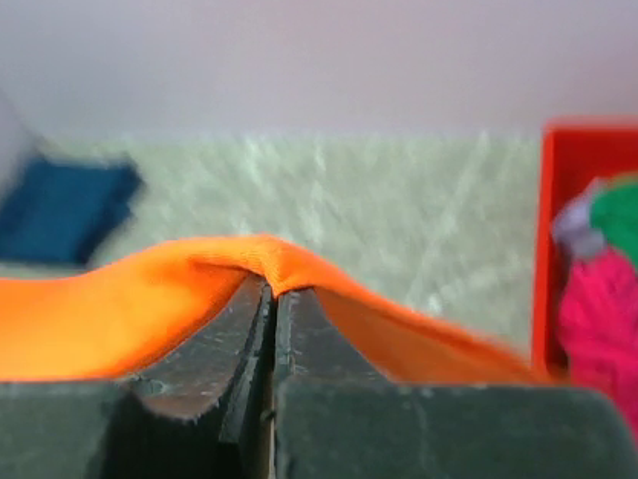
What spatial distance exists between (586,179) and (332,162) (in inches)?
13.29

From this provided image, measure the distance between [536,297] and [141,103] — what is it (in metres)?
0.679

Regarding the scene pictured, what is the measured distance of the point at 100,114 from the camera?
3.312 ft

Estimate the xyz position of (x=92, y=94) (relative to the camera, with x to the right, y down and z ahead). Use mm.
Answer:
(-374, -240, 968)

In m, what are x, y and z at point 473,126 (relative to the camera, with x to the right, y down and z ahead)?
(0.214, -0.157, 0.831)

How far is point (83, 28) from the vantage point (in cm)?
85.2

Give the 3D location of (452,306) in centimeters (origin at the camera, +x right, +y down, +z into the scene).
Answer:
(15.1, 7.6, 69.7)

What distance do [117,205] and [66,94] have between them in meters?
0.235

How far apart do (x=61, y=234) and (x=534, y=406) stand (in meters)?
0.924

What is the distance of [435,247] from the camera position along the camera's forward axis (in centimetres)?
74.9

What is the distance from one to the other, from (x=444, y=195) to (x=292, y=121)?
0.868ft

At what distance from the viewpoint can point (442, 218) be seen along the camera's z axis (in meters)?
0.770

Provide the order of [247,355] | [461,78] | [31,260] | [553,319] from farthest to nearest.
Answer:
[31,260]
[461,78]
[553,319]
[247,355]

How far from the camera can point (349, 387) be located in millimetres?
34

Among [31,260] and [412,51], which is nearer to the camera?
[412,51]

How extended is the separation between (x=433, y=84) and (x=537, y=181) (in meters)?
0.183

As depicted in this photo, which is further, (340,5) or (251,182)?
(251,182)

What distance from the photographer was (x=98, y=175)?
3.079ft

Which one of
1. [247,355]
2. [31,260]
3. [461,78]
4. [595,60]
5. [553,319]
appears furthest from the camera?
[31,260]

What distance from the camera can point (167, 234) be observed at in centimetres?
87.1

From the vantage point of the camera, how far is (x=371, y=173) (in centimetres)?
84.3

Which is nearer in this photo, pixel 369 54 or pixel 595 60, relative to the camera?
pixel 595 60

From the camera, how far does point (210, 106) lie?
0.924m
